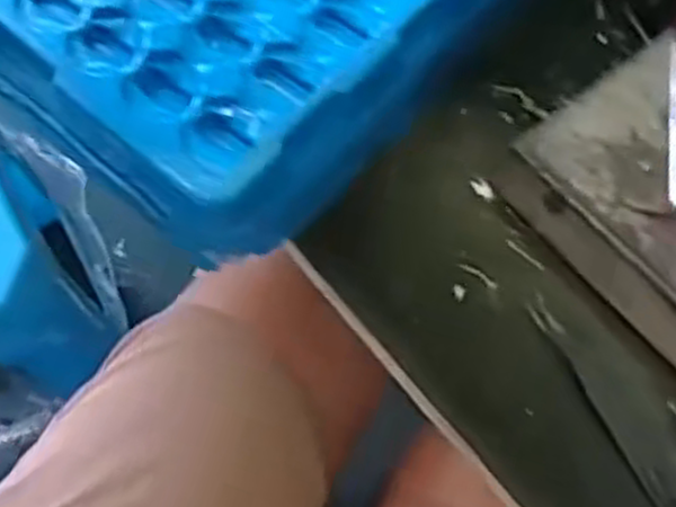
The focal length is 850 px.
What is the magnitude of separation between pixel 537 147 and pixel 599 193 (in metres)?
0.032

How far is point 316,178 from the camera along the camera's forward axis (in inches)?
14.94

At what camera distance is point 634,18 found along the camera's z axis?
46.7cm

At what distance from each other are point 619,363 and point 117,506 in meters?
0.270

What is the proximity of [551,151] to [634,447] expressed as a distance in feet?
0.418

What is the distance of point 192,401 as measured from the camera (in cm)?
48.8

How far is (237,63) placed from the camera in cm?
37.9

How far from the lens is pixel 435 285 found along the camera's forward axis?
0.402 m

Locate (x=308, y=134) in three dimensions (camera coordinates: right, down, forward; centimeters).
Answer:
(-1.3, -5.1, 35.3)

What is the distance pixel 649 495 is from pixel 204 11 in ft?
0.930

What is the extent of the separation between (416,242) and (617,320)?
9.4cm

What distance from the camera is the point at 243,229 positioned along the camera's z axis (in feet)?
1.167

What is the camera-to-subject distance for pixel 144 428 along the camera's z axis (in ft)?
1.588

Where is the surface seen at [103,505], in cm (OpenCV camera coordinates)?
(-13.0, 13.6, 46.5)

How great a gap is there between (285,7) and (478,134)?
0.117 metres

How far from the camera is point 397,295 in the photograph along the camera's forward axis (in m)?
0.399

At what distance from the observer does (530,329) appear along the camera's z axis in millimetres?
394

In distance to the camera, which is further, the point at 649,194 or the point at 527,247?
the point at 527,247

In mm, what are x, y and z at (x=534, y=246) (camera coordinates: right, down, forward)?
(90, -5, 410)
